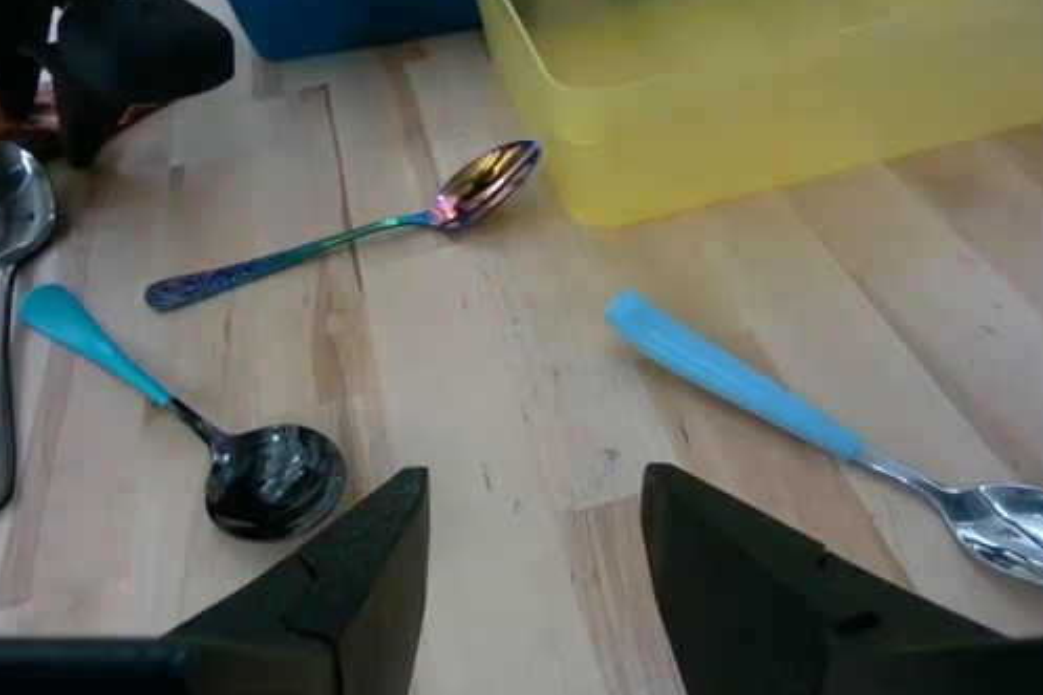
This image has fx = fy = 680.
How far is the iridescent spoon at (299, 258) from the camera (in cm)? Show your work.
Actual size ≈ 16.2 cm
Edges: (169, 310), (536, 165)
Size in pixels = √((536 - 169)² + (310 - 165)²) = 395 px
Distance from the camera = focal length × actual size / size in pixels = 680 × 16.2 / 395 = 27.9 cm
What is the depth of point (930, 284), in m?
0.240
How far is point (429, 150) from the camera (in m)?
0.326
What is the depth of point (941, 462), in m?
0.200
